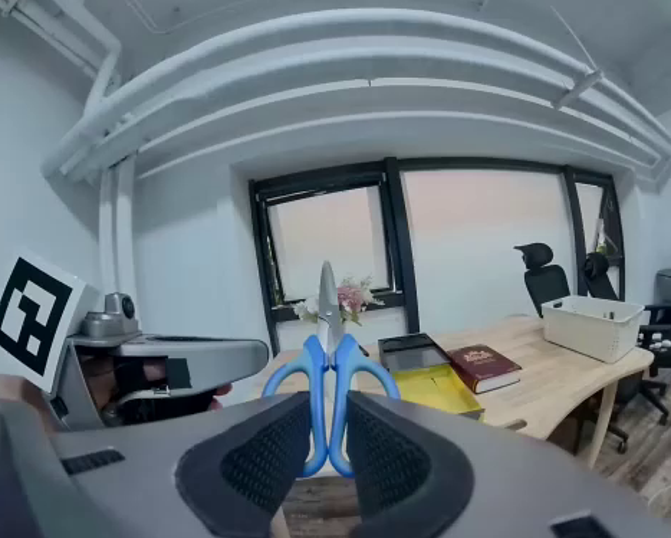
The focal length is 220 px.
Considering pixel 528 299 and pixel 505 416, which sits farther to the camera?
pixel 528 299

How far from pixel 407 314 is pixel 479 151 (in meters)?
1.270

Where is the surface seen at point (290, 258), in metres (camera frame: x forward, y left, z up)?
(1.538, 0.319, 0.079)

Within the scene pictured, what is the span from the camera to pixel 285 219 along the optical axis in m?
1.509

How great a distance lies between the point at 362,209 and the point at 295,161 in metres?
0.547

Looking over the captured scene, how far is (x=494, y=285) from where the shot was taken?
53.18 inches

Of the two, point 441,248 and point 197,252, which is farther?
point 441,248

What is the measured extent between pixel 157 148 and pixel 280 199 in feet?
2.829

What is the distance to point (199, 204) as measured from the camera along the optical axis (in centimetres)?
110.4

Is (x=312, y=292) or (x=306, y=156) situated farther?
(x=312, y=292)

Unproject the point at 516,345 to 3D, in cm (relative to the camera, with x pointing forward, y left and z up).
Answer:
(69.9, -73.4, -29.6)

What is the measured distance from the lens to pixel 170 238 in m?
1.106

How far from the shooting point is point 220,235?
109.0cm

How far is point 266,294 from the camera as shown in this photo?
1.365 metres

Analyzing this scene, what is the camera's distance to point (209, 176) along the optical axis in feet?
3.629

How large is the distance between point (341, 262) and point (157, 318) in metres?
1.271

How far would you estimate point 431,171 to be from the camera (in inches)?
55.31

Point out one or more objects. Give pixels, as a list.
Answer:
- blue-handled steel scissors (328, 377)
